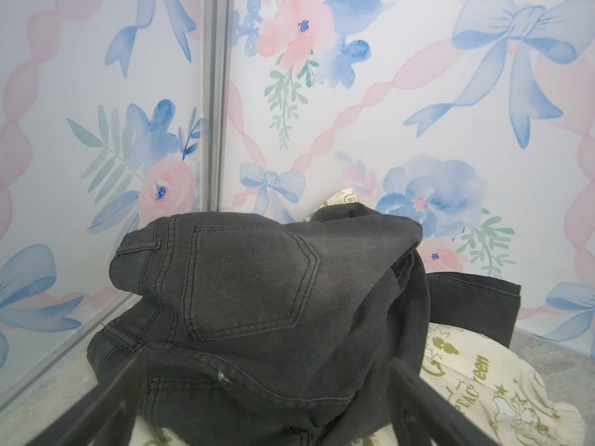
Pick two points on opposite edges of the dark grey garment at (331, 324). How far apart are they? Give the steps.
True size ≈ 45.2 cm
Opposite edges: (107, 324), (513, 324)
Size in the image = 513 − 107 = 406 px
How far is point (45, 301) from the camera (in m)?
0.299
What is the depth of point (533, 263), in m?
0.396
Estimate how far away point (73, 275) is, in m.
0.324
